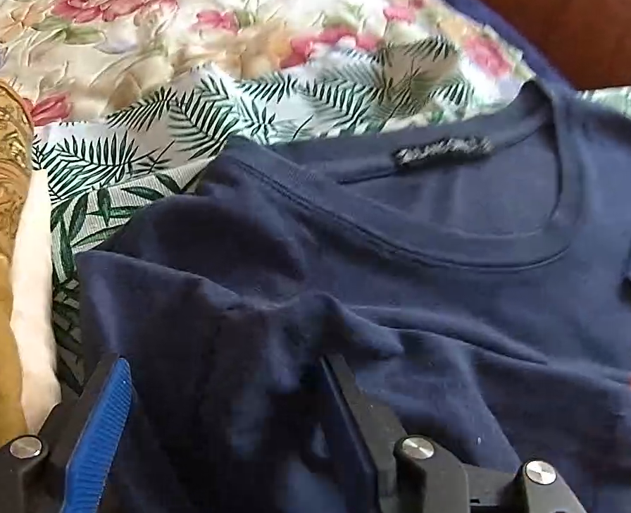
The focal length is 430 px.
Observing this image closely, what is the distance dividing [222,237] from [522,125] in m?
0.179

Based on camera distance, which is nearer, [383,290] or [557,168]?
[383,290]

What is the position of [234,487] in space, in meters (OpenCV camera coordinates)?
(-0.020, 0.064, 0.107)

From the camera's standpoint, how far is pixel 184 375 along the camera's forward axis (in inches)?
4.59

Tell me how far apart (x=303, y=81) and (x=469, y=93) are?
23.3 centimetres

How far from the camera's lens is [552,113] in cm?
22.2

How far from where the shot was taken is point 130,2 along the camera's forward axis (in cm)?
69.2

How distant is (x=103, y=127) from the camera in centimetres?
50.3

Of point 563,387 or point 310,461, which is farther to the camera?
point 563,387

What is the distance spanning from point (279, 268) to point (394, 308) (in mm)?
42

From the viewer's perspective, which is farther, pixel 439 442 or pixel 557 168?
pixel 557 168

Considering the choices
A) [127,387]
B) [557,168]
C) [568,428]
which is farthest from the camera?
[557,168]

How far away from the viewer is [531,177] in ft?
0.660

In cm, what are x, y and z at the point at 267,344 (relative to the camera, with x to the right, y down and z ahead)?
(-1.2, 2.2, 10.9)

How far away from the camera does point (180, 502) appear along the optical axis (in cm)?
10.2

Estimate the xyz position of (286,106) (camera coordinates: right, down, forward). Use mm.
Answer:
(-33, -199, 556)

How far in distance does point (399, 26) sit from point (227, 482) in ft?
2.640

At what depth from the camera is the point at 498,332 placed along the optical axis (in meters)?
0.152

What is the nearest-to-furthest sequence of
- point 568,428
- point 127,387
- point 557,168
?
point 127,387
point 568,428
point 557,168

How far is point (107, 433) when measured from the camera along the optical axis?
0.082 meters

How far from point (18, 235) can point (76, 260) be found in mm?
23

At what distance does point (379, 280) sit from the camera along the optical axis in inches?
6.17

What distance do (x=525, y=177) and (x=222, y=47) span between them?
1.849ft
